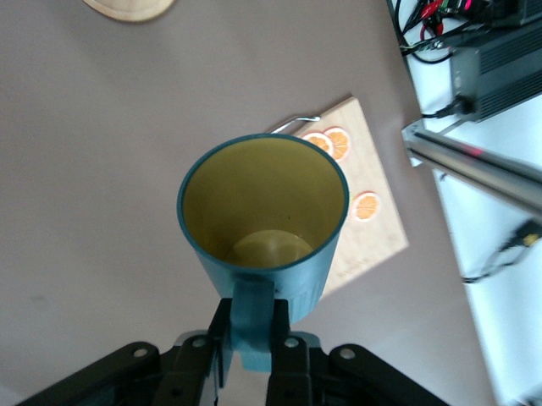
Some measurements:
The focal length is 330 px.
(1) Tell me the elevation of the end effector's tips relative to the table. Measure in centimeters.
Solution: 36.1 centimeters.
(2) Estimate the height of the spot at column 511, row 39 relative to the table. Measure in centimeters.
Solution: 5.1 centimeters.
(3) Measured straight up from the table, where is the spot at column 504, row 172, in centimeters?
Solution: 19.6 centimeters.
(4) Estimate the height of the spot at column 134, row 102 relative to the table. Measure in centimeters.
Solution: 0.0 centimeters.
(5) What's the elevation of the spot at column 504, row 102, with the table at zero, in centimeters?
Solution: 5.1 centimeters.
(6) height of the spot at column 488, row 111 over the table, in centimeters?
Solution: 5.2 centimeters.
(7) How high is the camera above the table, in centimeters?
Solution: 47.7 centimeters.
